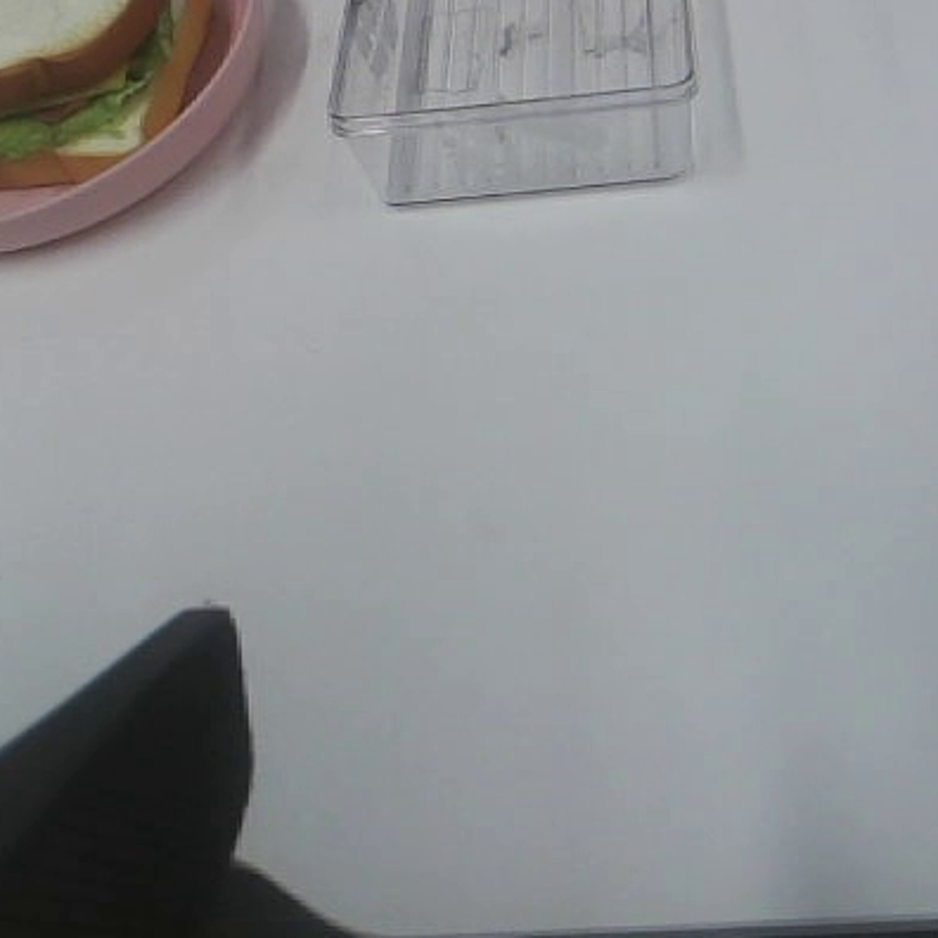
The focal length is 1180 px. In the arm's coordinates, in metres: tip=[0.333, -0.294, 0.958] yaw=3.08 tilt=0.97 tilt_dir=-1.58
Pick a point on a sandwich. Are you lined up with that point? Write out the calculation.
Sandwich: pixel (10, 41)
Going straight down, the gripper lands: below the image
Offset right in the image ~ -0.229 m
Offset up in the image ~ 0.322 m
Image right, in the arm's axes = (cos(yaw), sin(yaw)) = (cos(3.08), sin(3.08)) = (-0.998, 0.062)
Image up, in the arm's axes = (-sin(yaw), cos(yaw)) = (-0.062, -0.998)
Move = offset right * image right + offset up * image up = -0.229 * (-0.998, 0.062) + 0.322 * (-0.062, -0.998) = (0.209, -0.336) m
New position = tip + move = (0.333, -0.294) + (0.209, -0.336) = (0.542, -0.630) m
Length of the move = sqrt(0.209**2 + (-0.336)**2) = 0.396 m
Lined up (within 0.02 m)? 0.396 >= 0.02, so no
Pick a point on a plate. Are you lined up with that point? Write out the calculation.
Plate: pixel (226, 65)
Going straight down, the gripper lands: below the image
Offset right in the image ~ -0.152 m
Offset up in the image ~ 0.326 m
Image right, in the arm's axes = (cos(yaw), sin(yaw)) = (cos(3.08), sin(3.08)) = (-0.998, 0.062)
Image up, in the arm's axes = (-sin(yaw), cos(yaw)) = (-0.062, -0.998)
Move = offset right * image right + offset up * image up = -0.152 * (-0.998, 0.062) + 0.326 * (-0.062, -0.998) = (0.131, -0.335) m
New position = tip + move = (0.333, -0.294) + (0.131, -0.335) = (0.464, -0.629) m
Length of the move = sqrt(0.131**2 + (-0.335)**2) = 0.360 m
Lined up (within 0.02 m)? 0.360 >= 0.02, so no
